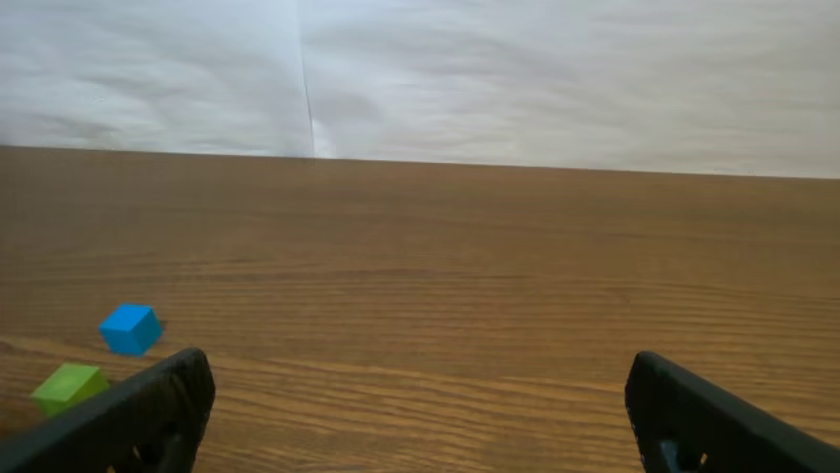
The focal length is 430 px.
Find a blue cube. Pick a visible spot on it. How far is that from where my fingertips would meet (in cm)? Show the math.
Where the fingertips would meet: at (419, 373), depth ≈ 9.9 cm
Blue cube: at (129, 327), depth ≈ 31.7 cm
Ahead = object depth − fingertip depth = 31.7 − 9.9 = 21.8 cm
Right of the fingertips ≈ -21.5 cm
Down from the fingertips ≈ 3.4 cm
Straight-line distance = √(ahead² + right² + down²) = √(21.8² + (-21.5)² + 3.4²) = 30.8 cm
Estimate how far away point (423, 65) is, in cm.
56.6
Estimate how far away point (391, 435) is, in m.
0.271
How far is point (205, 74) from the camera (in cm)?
60.8
